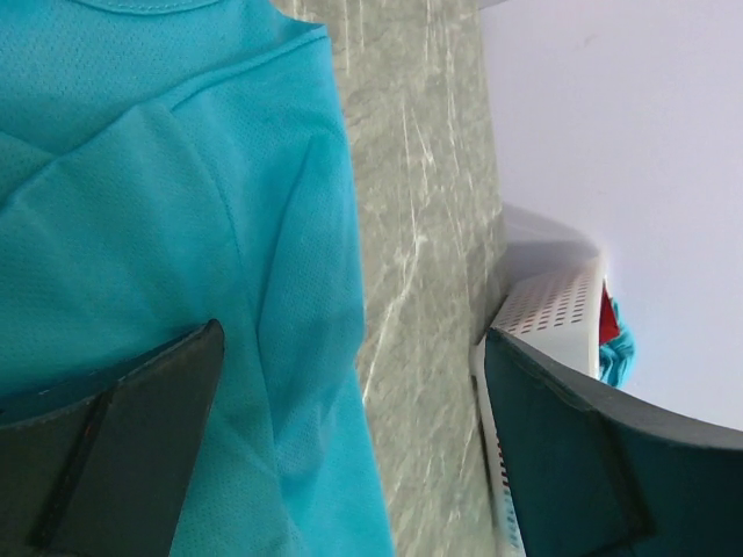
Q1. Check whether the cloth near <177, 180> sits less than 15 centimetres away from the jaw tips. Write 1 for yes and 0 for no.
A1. 1

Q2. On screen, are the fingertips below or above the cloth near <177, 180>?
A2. below

